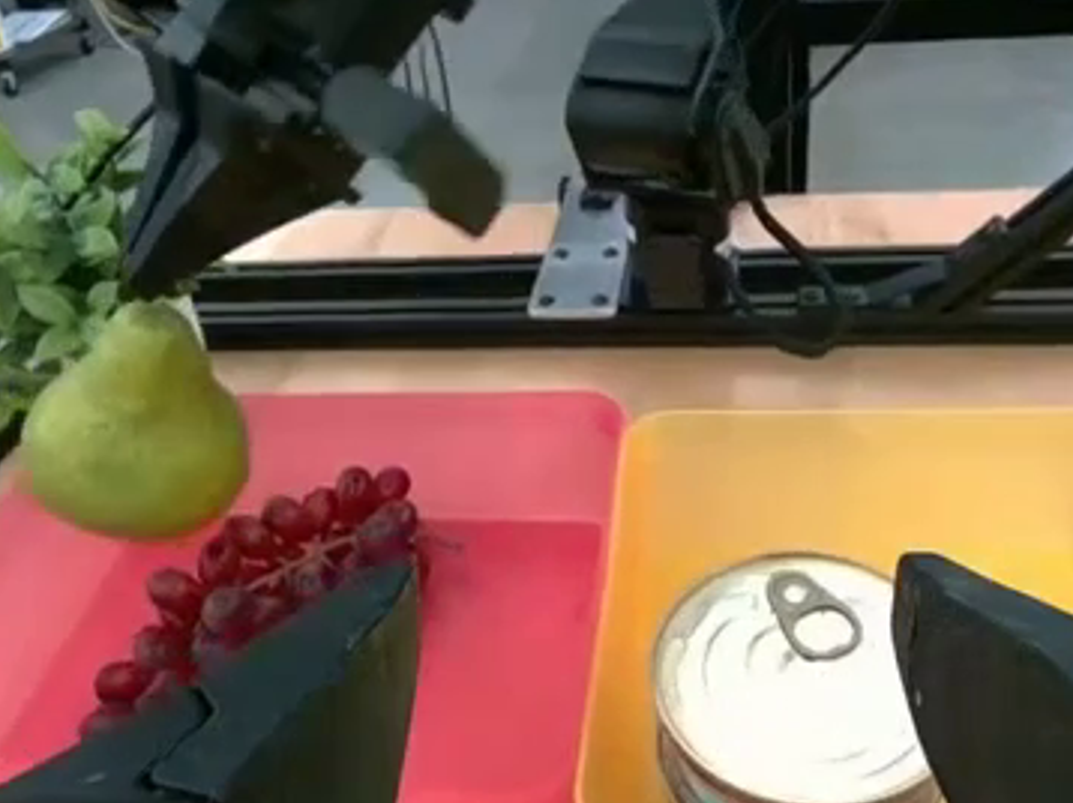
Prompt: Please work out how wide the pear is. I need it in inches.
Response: Roughly 2.9 inches.

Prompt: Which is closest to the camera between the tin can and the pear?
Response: The tin can.

